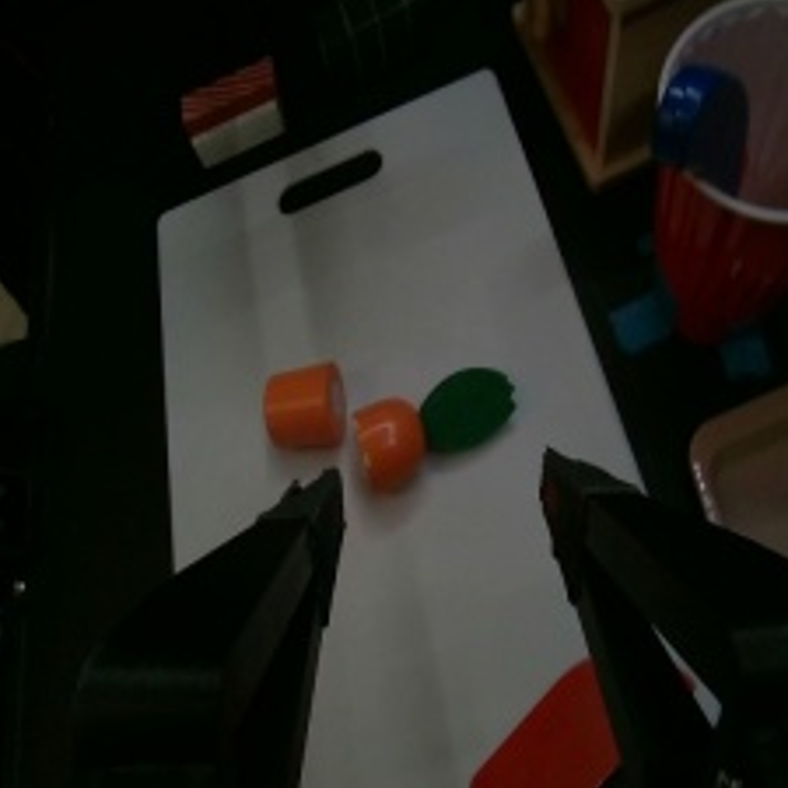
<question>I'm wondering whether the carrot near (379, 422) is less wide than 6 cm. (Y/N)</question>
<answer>Y</answer>
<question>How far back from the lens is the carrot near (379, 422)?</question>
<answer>30.3 cm</answer>
